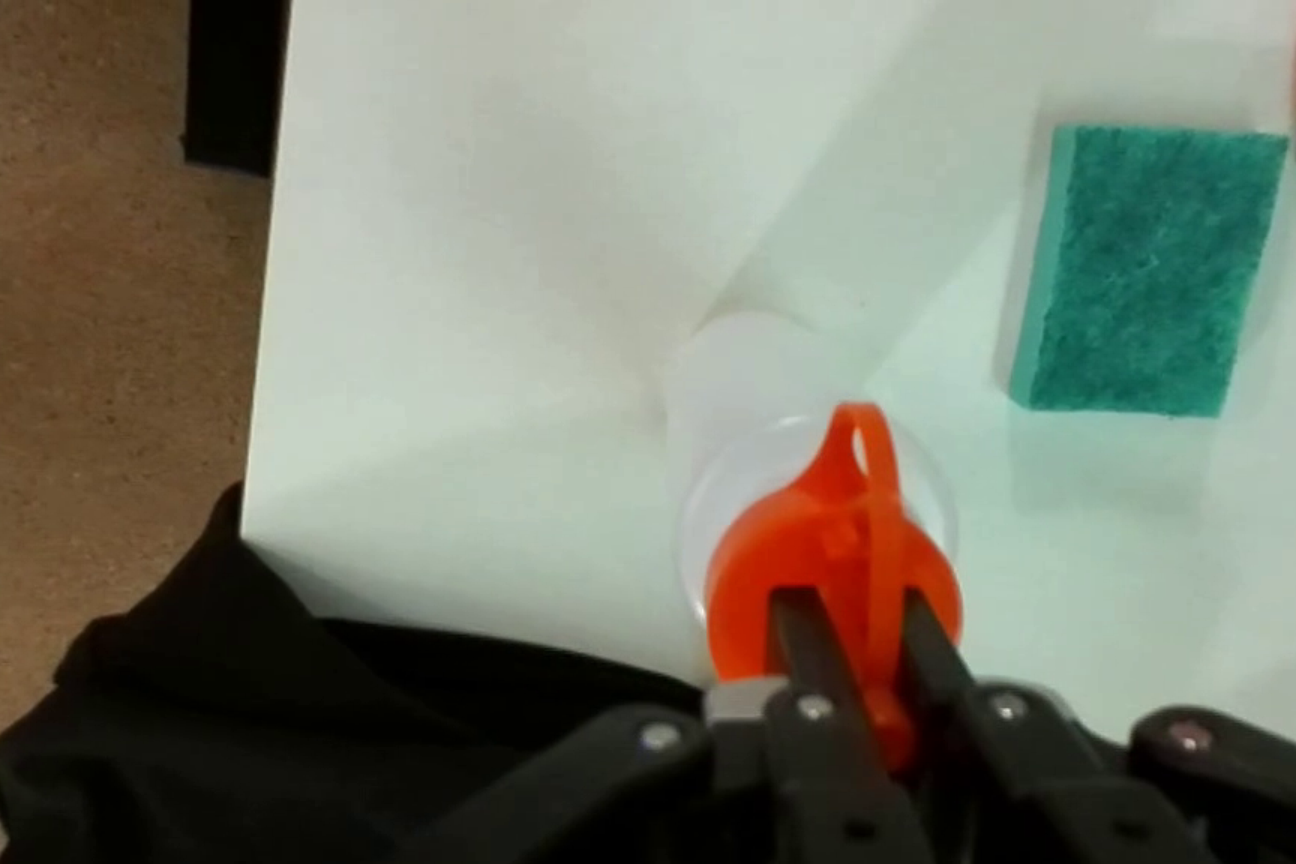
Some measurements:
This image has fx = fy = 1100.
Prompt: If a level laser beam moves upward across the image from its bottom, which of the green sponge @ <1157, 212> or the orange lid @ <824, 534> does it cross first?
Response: the orange lid

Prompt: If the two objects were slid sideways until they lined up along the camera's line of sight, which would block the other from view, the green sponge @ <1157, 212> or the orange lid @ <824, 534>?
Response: the orange lid

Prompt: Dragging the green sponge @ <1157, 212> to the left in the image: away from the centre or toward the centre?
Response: toward the centre

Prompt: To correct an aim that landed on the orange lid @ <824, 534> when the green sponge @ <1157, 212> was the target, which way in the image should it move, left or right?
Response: right

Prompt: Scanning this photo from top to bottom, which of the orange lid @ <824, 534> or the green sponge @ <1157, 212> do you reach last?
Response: the orange lid

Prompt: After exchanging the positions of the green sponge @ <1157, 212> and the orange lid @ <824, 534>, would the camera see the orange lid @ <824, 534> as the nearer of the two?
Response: no

